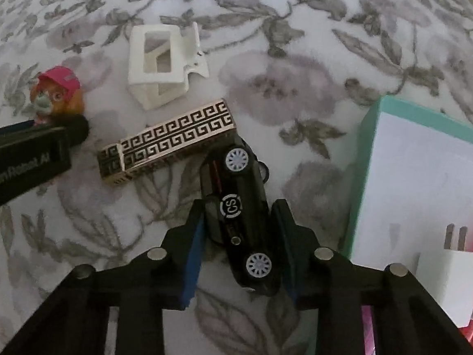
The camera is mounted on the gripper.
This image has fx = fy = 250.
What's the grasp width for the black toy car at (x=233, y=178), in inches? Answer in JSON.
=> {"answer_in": 1.1}
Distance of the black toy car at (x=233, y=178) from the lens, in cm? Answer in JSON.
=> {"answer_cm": 10.4}
